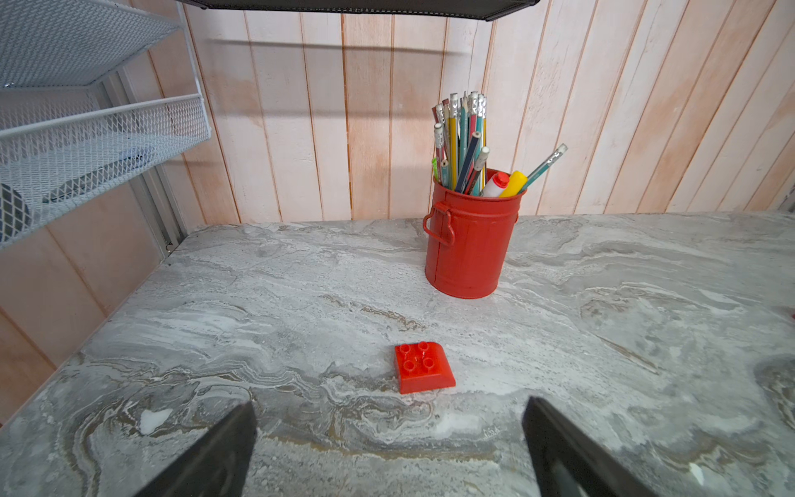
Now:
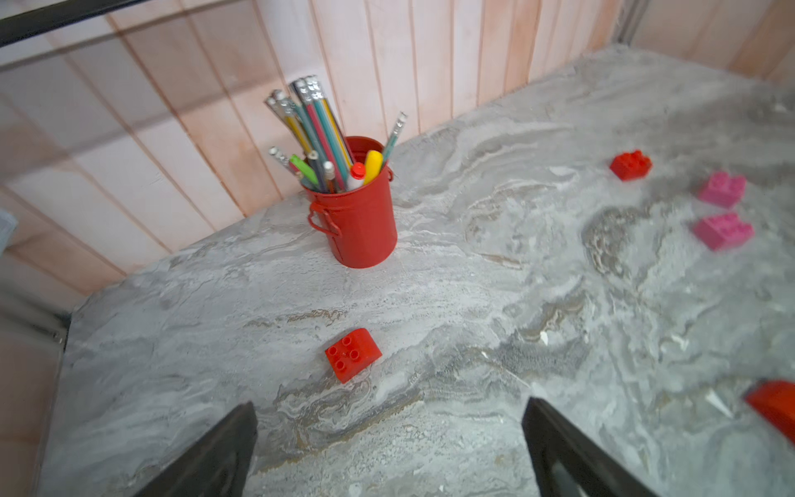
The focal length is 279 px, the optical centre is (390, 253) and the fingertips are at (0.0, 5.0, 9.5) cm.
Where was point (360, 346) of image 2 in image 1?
[437, 359]
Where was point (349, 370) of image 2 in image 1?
[414, 380]
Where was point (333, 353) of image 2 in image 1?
[405, 352]
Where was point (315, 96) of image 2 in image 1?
[479, 113]
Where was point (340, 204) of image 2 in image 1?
[467, 209]
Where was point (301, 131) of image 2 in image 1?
[456, 134]
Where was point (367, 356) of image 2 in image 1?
[440, 374]
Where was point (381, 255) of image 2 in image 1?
[477, 291]
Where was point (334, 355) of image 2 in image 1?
[405, 354]
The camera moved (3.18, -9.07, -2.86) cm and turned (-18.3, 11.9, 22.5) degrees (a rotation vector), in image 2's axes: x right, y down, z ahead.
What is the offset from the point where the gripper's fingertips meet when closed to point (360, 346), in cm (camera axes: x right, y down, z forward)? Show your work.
Match in image 1: (437, 359)
Lens distortion: small
With the camera's turn undone = (437, 359) rotated by (18.3, -11.9, -22.5) degrees = (396, 253)
Parallax in y = 253 - 346 = -93 px
Pixels from centre = 253 - 253 = 0 px
Depth = (focal length * move down - pixels from centre * move ahead) / parallax = (279 * (-9.07) - 0 * (-2.86)) / (-93) = (-2530.53 - 0) / (-93) = -2530.53 / (-93) = 27.2 cm
Right of the camera ~ -2.9 cm
Down from the camera ~ 8.5 cm
From the fingertips = (right, down, depth) - fingertips = (-2.9, 8.5, 27.2) - (0.0, 5.0, 9.5) = (-2.9, 3.5, 17.7) cm
Is that point where the fingertips would close? no
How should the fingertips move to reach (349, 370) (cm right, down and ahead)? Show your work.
Match in image 1: (414, 380)
Lens distortion: small
With the camera's turn undone = (414, 380) rotated by (18.3, -11.9, -22.5) degrees = (383, 278)
Parallax in y = 278 - 370 = -92 px
Pixels from centre = 278 - 253 = 25 px
Depth = (focal length * move down - pixels from centre * move ahead) / parallax = (279 * (-9.07) - 25 * (-2.86)) / (-92) = (-2530.53 - (-71.5)) / (-92) = -2459.03 / (-92) = 26.7 cm
Right of the camera ~ -3.9 cm
Down from the camera ~ 10.4 cm
From the fingertips = (right, down, depth) - fingertips = (-3.9, 10.4, 26.7) - (0.0, 5.0, 9.5) = (-3.9, 5.4, 17.2) cm
Is that point where the fingertips would close? no
